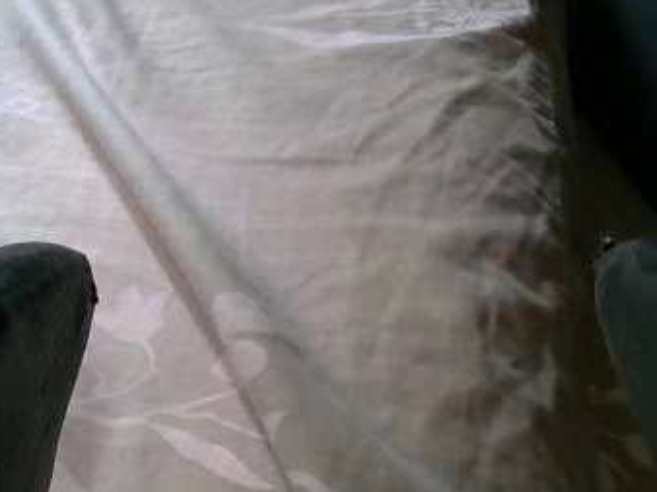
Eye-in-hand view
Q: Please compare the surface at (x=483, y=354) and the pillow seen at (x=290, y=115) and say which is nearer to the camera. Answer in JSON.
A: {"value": "surface at (x=483, y=354)"}
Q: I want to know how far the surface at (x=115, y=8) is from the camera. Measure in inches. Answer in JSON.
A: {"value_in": 16.8}
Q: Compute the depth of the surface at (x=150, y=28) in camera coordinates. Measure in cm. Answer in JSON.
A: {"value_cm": 40.7}
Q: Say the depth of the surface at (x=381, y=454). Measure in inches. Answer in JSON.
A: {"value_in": 7.6}
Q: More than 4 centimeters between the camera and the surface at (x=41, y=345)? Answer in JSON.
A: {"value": true}
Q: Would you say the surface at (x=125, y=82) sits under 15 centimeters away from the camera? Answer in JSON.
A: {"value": false}
